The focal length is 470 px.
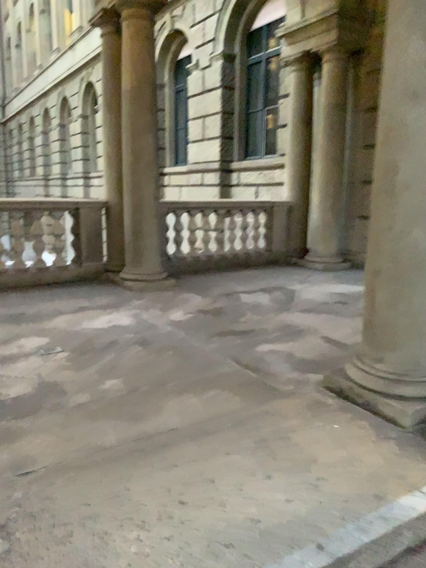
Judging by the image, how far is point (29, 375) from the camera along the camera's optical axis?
283cm

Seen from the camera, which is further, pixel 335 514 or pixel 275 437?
pixel 275 437

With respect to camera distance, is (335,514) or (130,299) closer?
(335,514)

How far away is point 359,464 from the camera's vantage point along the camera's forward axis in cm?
198

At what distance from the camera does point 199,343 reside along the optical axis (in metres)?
3.44

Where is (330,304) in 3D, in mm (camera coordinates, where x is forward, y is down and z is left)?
(4574, 255, -1150)

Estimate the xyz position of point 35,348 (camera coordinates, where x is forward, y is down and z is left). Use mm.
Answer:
(3277, 491, 1228)

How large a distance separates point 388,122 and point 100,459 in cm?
204

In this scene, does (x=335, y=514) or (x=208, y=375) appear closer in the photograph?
(x=335, y=514)

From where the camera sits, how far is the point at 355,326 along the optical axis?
12.8 ft

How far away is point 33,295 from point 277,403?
3232 millimetres

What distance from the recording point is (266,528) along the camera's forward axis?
1598 mm

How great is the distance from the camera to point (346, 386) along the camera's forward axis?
2672 mm

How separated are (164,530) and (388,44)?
232 cm

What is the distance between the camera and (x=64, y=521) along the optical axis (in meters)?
1.60

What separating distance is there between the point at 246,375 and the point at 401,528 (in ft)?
4.43

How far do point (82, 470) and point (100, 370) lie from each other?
106cm

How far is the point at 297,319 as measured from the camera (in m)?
4.06

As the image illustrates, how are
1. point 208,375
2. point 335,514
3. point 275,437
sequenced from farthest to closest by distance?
point 208,375 > point 275,437 > point 335,514

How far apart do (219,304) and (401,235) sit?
8.03 feet

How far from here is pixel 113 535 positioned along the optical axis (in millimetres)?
1550

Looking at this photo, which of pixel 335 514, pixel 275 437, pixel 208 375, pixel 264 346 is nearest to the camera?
pixel 335 514

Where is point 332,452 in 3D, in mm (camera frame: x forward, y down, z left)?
(2059, 764, -527)
